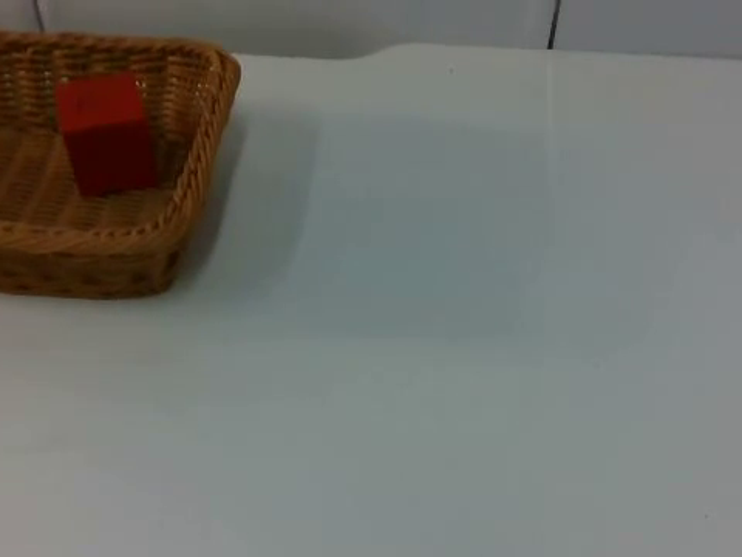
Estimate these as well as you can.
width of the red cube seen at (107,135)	5.1 centimeters
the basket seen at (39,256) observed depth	49.1 centimeters
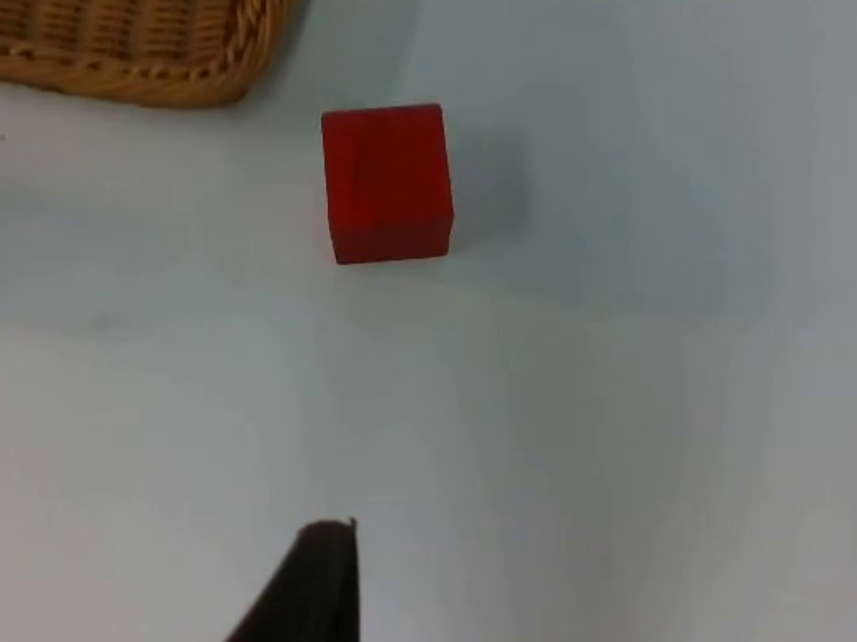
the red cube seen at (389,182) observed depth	38.8 centimeters
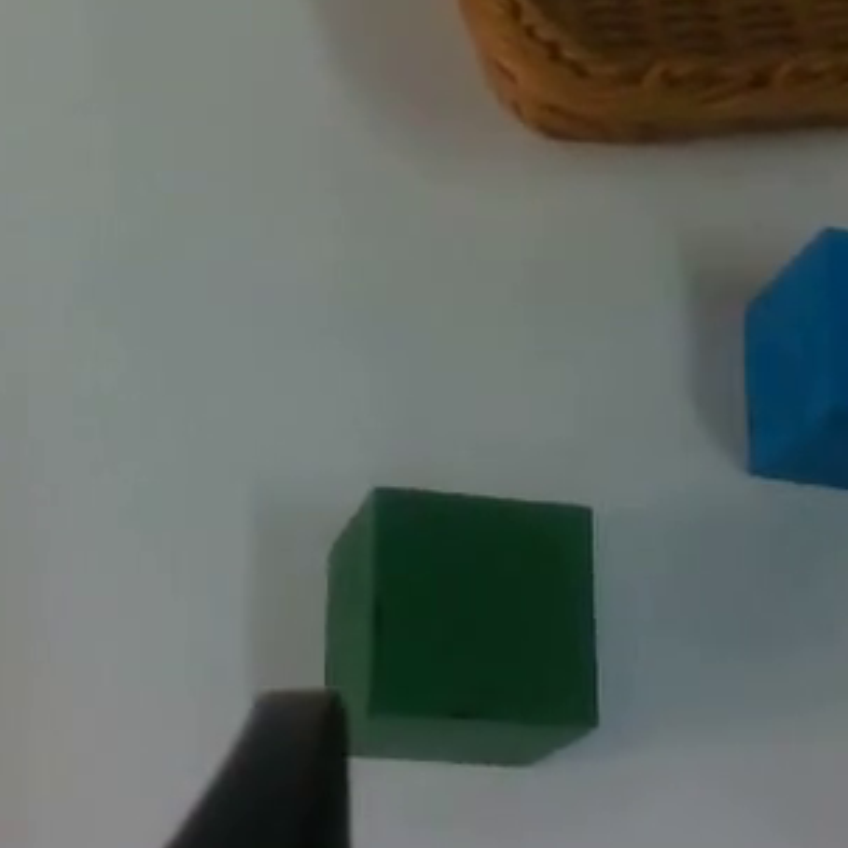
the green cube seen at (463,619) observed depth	35.8 centimeters
